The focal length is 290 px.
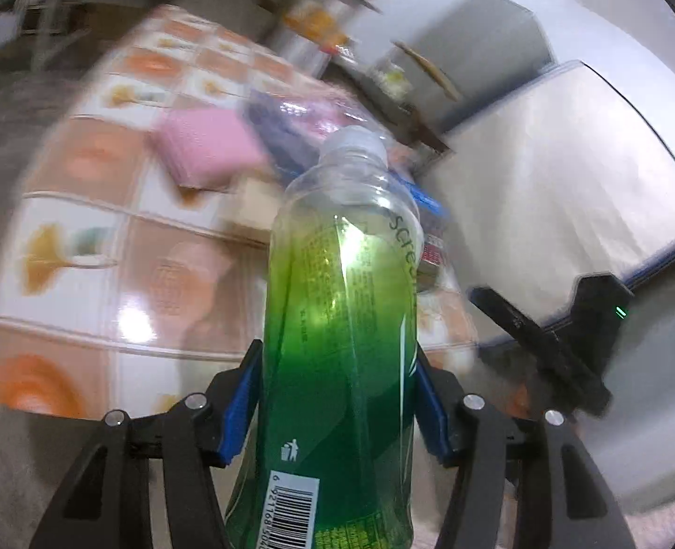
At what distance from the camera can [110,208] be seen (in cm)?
16.3

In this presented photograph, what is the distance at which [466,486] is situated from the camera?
0.05 meters

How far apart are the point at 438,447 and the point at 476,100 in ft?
8.10

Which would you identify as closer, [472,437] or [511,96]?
[472,437]

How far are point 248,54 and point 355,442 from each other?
0.64 metres

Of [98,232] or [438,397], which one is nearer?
[438,397]

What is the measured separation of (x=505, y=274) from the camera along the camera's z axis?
60.69 inches

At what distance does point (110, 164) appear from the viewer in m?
0.17

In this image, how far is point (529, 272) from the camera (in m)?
1.43

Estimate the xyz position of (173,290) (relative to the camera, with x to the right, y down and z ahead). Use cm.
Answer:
(-11.4, 1.1, 18.0)

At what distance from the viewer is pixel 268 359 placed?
0.09m

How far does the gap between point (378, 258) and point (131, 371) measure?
0.16m

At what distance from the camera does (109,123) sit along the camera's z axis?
181 mm

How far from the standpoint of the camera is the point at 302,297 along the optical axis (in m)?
0.09

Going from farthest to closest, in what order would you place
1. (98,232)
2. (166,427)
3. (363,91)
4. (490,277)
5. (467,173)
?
(467,173), (490,277), (363,91), (98,232), (166,427)

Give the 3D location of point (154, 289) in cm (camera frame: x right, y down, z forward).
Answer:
(-12.4, 1.0, 16.9)

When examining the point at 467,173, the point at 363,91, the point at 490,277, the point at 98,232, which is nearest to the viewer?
the point at 98,232

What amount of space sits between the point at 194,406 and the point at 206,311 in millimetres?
132

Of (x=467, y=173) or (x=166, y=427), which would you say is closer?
(x=166, y=427)

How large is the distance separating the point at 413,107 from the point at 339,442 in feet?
6.18

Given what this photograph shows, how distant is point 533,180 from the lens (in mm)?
1475

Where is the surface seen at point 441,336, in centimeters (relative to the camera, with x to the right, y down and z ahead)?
(15.2, 9.0, 40.0)

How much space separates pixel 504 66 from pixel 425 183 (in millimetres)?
1199
